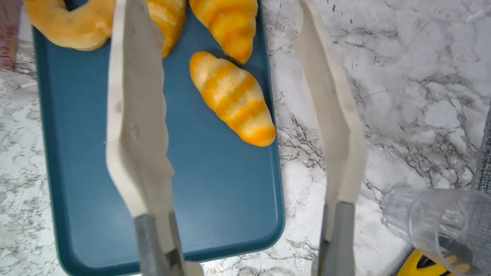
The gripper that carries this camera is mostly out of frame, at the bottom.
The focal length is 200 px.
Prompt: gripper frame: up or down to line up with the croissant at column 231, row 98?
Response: up

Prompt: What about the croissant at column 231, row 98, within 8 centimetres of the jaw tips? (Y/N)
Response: N

